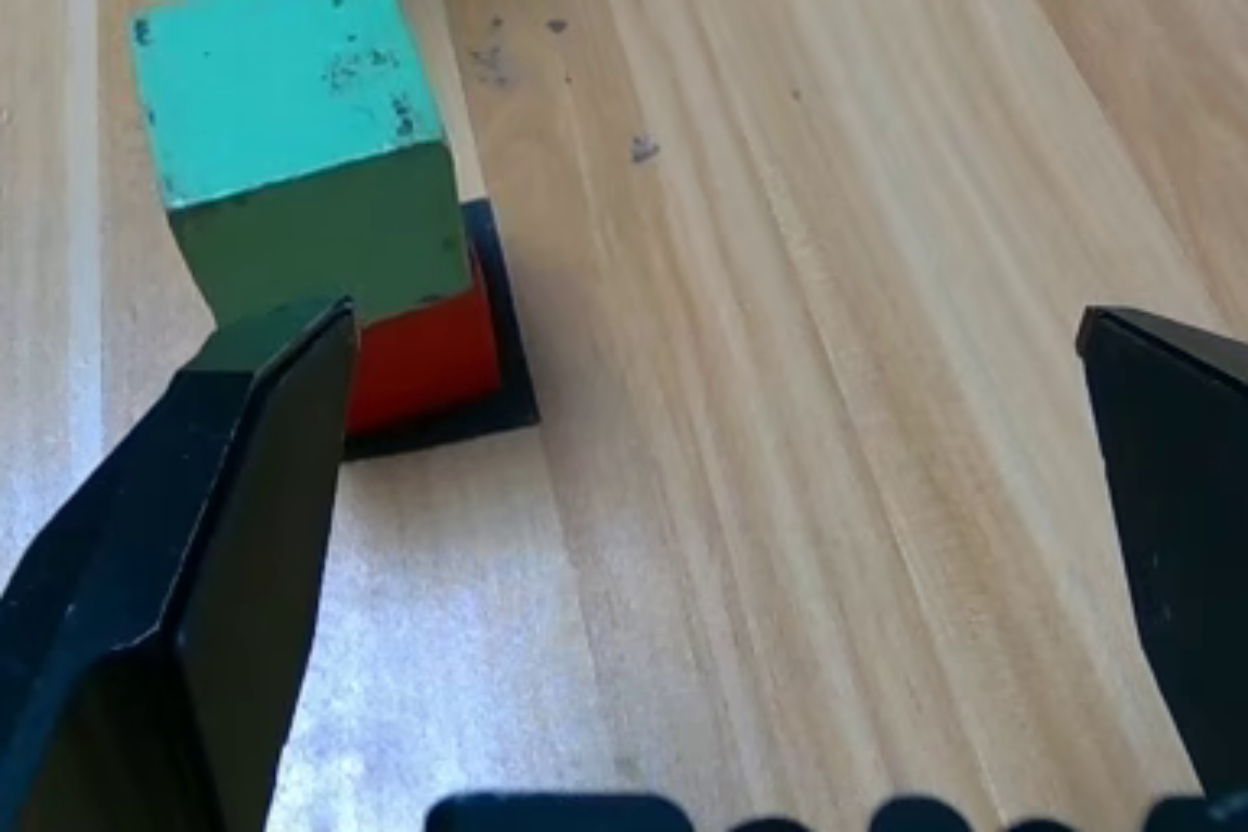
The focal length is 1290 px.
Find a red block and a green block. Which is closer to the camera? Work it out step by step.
Red block: at (430, 359), depth ≈ 22.0 cm
Green block: at (294, 125), depth ≈ 17.4 cm
Comparison: 17.4 < 22.0
Closer to the camera: green block
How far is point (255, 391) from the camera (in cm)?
10.0
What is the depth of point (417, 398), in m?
0.229
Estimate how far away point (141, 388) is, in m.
0.234
